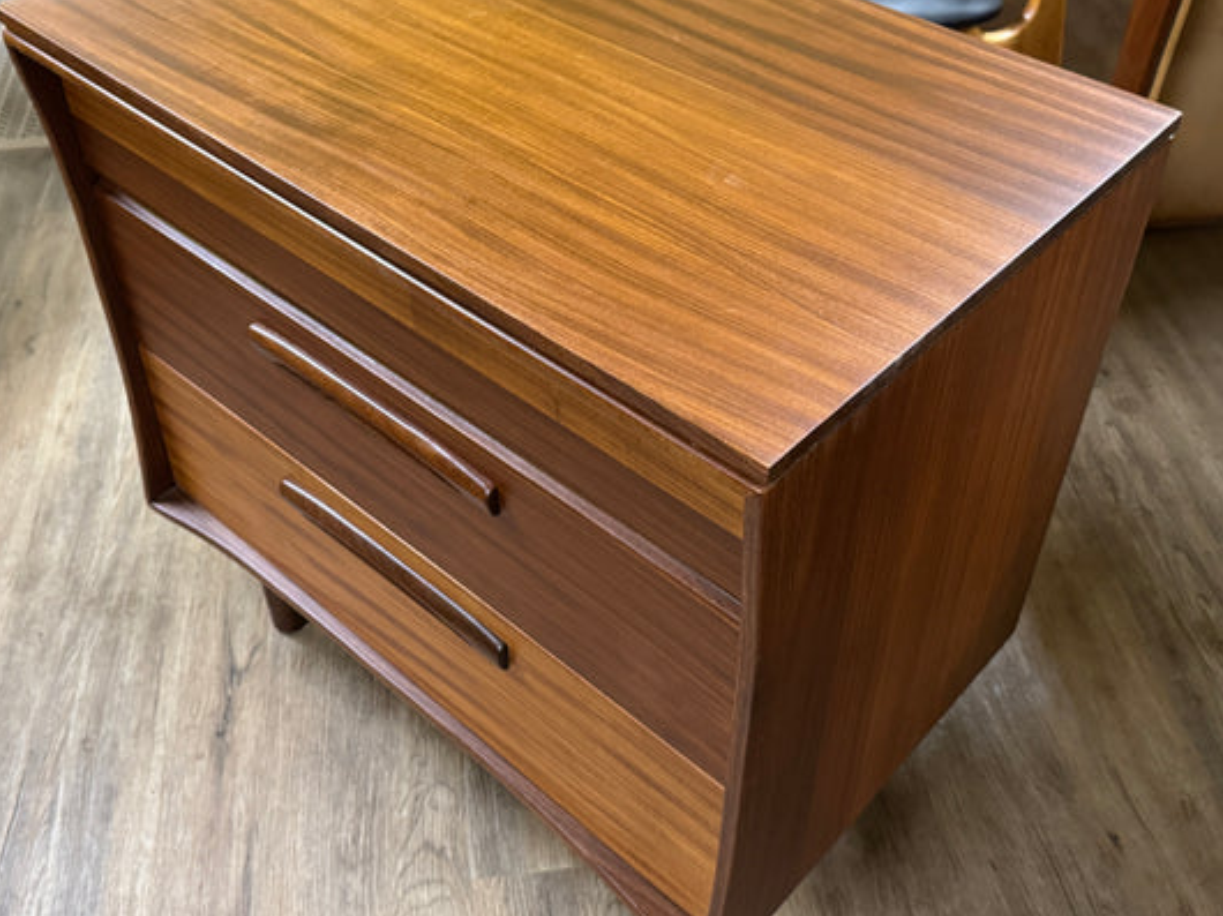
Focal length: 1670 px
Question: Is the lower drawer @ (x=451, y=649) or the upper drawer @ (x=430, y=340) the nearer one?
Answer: That's the upper drawer.

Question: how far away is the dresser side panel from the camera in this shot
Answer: It's roughly 115.3 cm from the lens.

